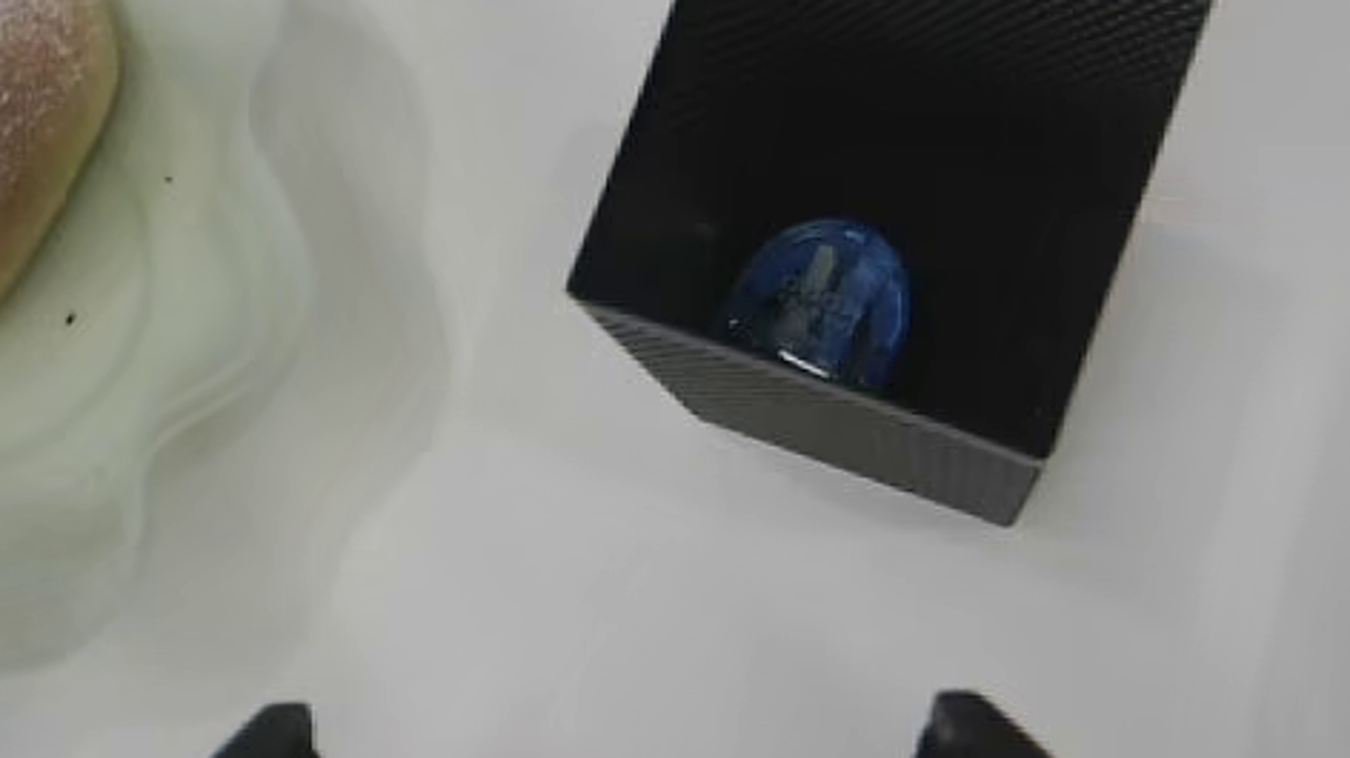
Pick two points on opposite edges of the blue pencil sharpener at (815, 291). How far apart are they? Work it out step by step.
Actual size ≈ 3.4 cm
Endpoints: (747, 264), (909, 328)
Apparent size = √((909 - 747)² + (328 - 264)²) = 174 px
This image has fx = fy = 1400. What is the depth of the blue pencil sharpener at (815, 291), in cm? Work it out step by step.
Distance from the camera = focal length × actual size / apparent size = 1400 × 3.4 / 174 = 27.4 cm
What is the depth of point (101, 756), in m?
0.32
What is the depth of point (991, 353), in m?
0.28
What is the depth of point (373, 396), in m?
0.32
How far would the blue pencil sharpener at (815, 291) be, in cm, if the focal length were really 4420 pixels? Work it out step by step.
Distance from the camera = focal length × actual size / apparent size = 4420 × 3.4 / 174 = 86.4 cm
